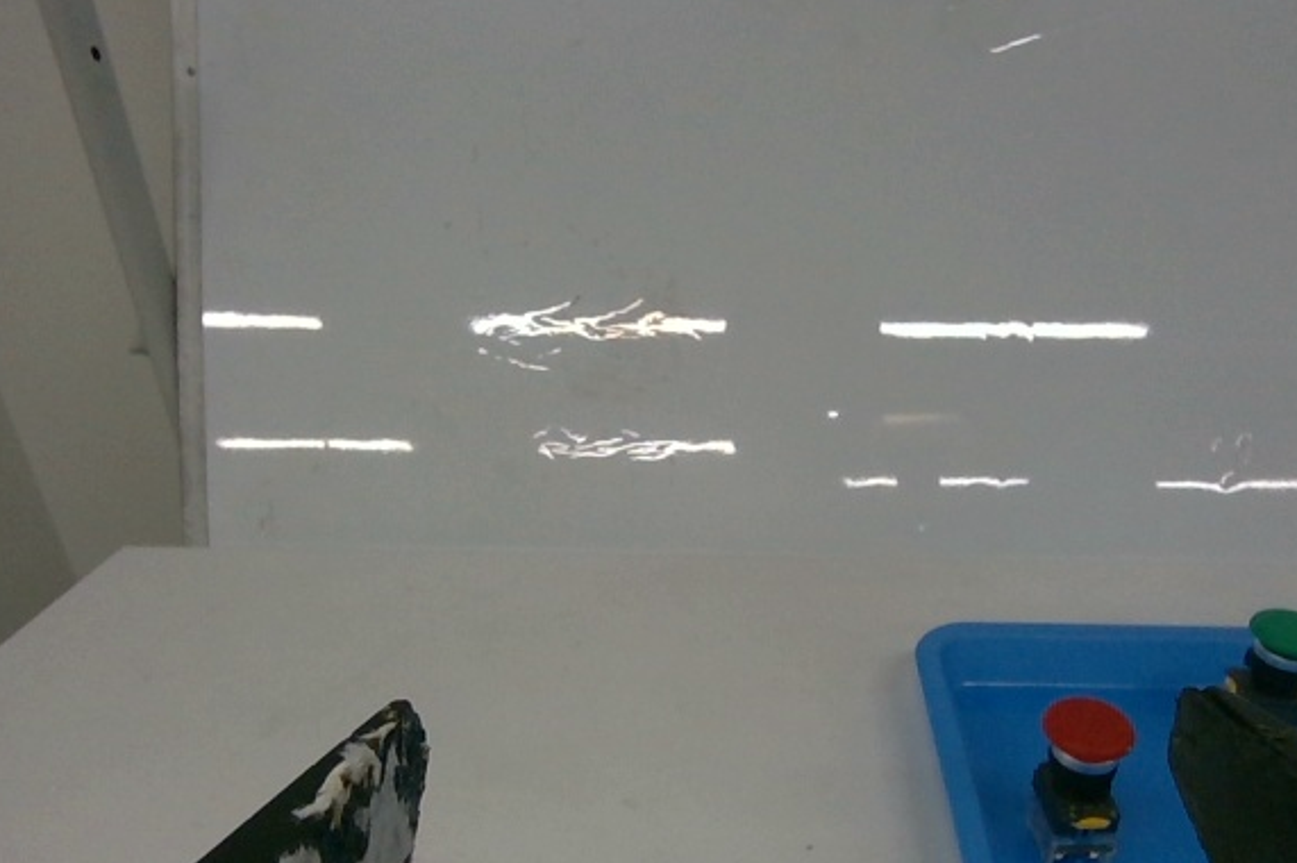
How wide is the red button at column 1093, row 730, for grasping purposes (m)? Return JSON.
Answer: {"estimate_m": 0.038}
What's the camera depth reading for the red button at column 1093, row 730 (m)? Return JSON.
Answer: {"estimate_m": 0.397}
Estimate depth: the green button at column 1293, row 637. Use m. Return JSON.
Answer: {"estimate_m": 0.454}
